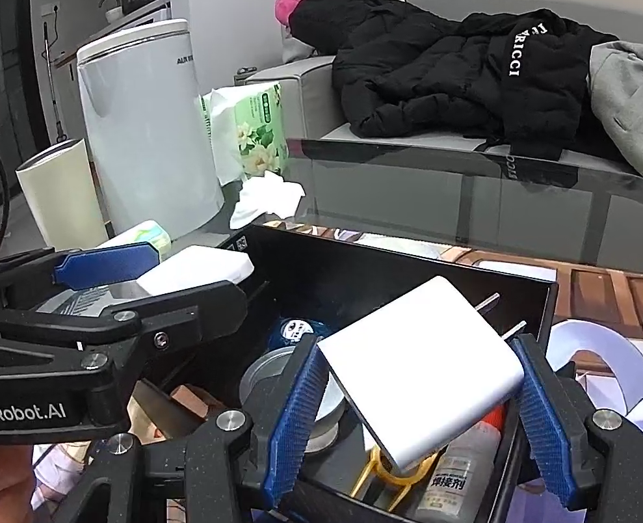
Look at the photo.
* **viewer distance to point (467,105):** 0.73 m
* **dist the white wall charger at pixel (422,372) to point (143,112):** 0.37 m
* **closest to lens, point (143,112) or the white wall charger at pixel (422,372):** the white wall charger at pixel (422,372)
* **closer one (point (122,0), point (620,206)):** point (620,206)
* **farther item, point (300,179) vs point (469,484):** point (300,179)
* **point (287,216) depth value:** 0.41 m
